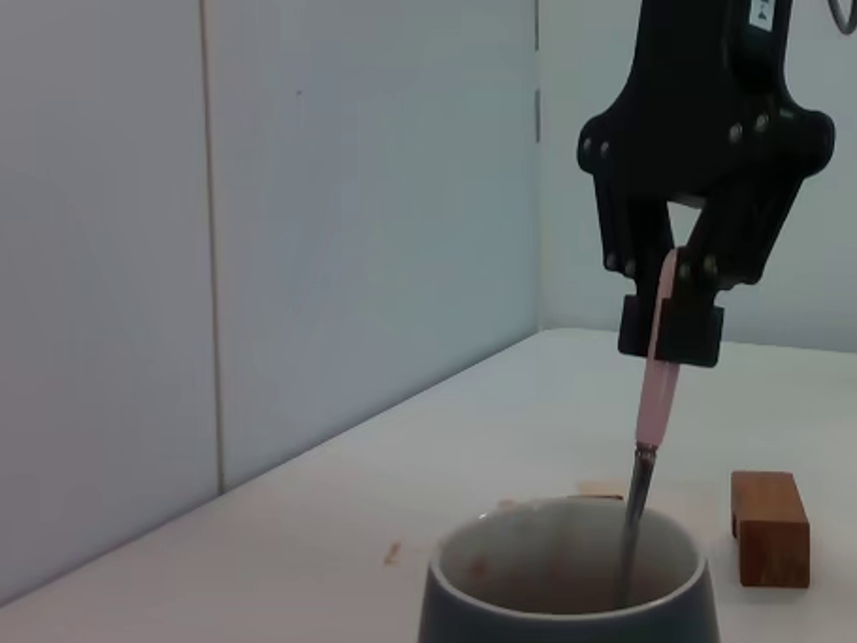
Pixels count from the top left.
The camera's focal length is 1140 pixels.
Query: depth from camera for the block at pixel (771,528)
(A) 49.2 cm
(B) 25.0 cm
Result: A
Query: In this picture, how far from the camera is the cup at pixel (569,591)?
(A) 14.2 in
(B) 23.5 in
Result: A
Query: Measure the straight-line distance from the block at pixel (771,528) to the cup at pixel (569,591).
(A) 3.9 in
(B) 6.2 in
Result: B
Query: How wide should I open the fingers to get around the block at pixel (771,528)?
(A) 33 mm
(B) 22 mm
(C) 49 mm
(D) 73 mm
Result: A
